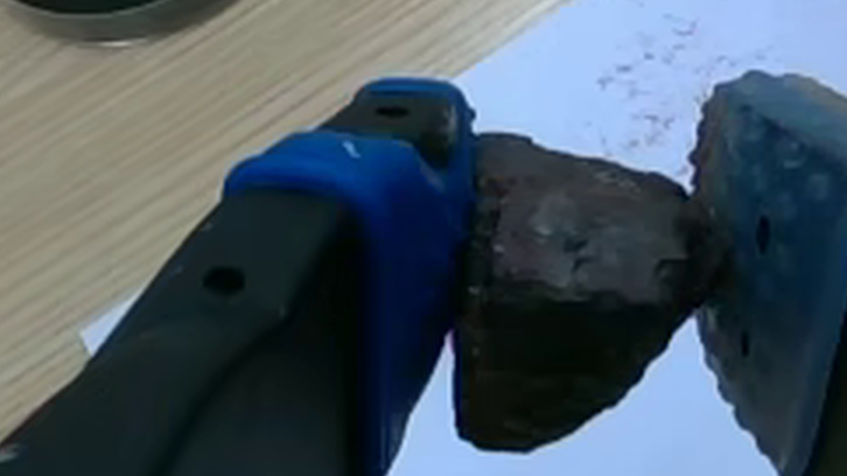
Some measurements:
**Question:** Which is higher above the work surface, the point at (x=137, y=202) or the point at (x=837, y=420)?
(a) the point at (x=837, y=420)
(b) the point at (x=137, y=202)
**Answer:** a

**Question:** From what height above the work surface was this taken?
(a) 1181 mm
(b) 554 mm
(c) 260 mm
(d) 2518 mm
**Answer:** c

